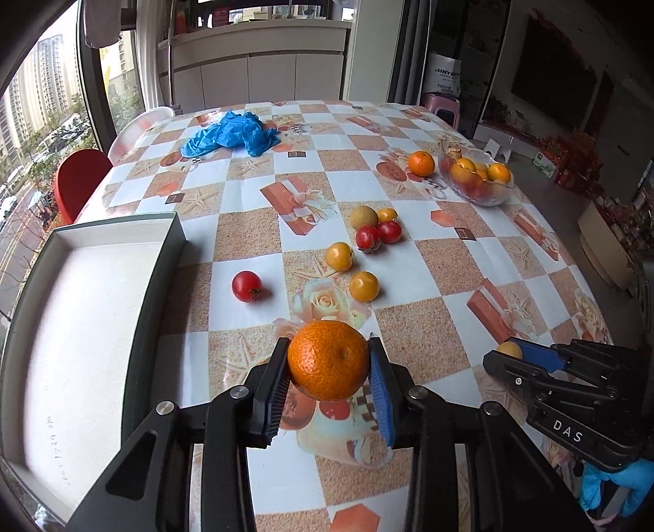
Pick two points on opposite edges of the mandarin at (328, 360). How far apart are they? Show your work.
Actual size ≈ 3.6 cm
Edges: (328, 319), (328, 402)
Size in pixels = 402 - 319 = 83 px
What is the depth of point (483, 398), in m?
0.151
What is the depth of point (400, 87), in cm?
118.8
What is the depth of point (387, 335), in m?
0.180
